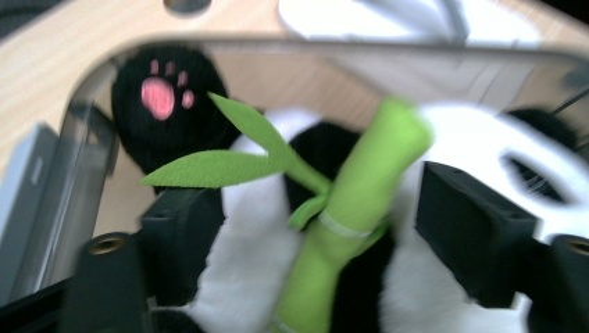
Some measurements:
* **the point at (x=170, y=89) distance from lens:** 107 mm.
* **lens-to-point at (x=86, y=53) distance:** 280 mm.
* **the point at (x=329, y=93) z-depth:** 274 mm.
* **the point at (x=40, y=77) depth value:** 267 mm.
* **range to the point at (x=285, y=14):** 302 mm.
